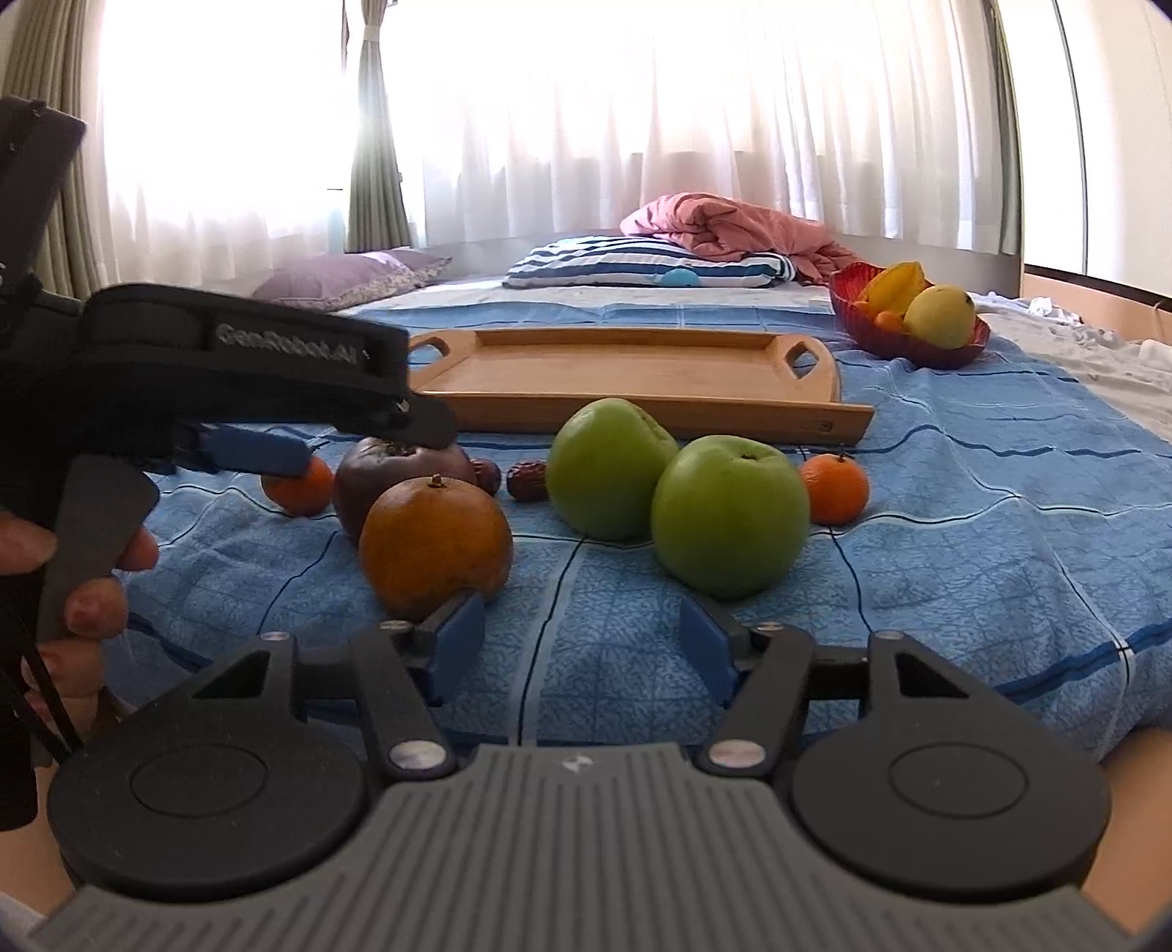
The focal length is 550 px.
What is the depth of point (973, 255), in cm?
142.1
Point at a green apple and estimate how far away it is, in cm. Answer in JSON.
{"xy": [730, 507], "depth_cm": 16.6}
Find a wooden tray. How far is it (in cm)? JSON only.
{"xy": [608, 362], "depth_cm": 48.8}
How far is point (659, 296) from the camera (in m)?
1.048
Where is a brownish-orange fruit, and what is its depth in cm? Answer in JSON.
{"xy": [437, 537], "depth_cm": 14.7}
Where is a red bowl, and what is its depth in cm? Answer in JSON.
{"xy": [888, 345], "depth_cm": 52.4}
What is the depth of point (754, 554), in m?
0.167
